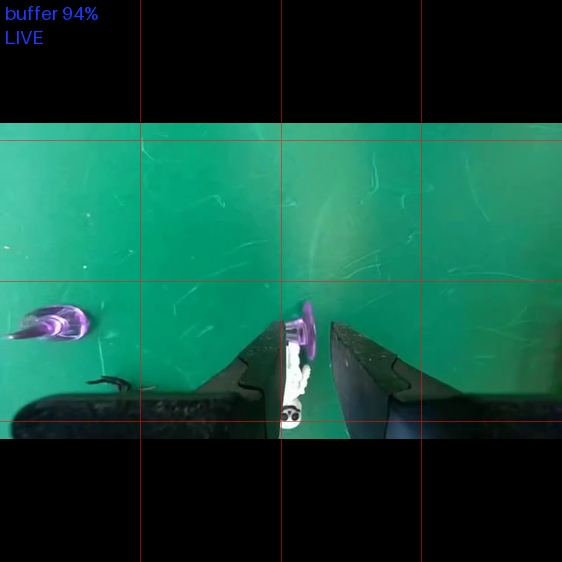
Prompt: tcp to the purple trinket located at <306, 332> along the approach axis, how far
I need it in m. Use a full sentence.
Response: Counting only the direction the gripper points, the purple trinket located at <306, 332> is ahead of the jaw tips by 0.013 meters.

